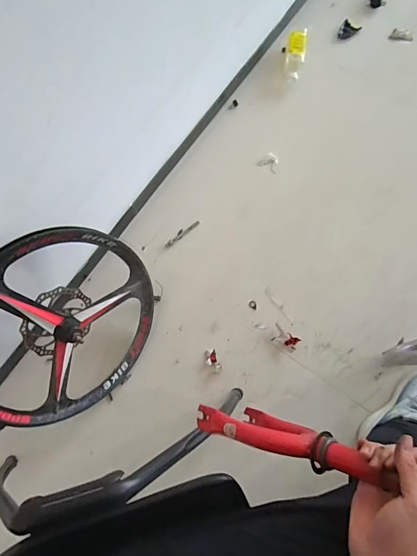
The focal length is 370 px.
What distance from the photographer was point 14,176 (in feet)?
1.979

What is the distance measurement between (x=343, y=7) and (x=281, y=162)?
21.32 inches

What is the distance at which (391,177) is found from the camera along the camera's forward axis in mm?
1075

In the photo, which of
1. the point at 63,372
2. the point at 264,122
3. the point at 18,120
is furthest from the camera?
the point at 264,122

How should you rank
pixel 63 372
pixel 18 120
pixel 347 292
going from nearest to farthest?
pixel 18 120, pixel 63 372, pixel 347 292

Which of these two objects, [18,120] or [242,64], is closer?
[18,120]

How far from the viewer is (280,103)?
1.074 m

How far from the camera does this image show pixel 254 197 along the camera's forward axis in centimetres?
100.4

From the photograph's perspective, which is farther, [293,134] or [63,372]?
[293,134]

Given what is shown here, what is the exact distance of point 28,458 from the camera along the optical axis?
0.867 meters

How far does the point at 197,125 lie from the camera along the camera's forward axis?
1002mm

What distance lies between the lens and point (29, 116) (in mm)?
578

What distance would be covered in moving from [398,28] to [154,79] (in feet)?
2.746

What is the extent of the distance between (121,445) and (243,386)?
312 mm

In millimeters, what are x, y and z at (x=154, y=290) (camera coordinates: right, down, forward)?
(-130, 30, 903)

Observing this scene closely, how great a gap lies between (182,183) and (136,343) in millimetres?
442

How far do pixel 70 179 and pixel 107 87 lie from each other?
0.183 m

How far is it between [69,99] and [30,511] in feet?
2.025

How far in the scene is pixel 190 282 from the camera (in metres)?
0.964

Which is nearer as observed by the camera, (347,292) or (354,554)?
(354,554)

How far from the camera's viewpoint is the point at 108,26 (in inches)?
23.84

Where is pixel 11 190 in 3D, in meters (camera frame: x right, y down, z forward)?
(-0.324, -0.145, 0.610)

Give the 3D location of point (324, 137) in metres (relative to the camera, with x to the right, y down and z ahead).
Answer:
(0.347, -0.423, 1.110)
